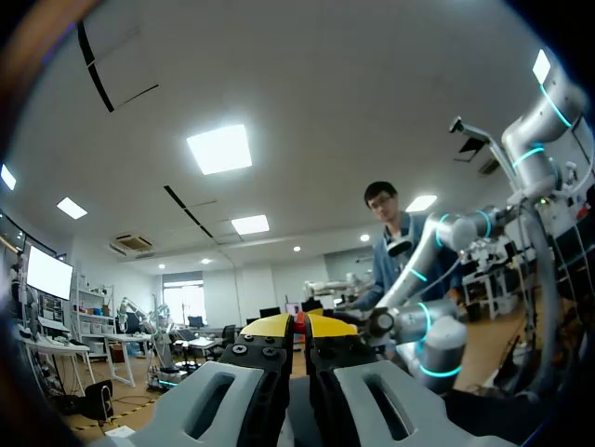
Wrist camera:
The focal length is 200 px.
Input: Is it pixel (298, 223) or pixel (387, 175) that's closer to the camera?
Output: pixel (387, 175)
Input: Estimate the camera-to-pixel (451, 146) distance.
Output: 218 centimeters
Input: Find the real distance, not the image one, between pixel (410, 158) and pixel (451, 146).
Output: 79 centimeters
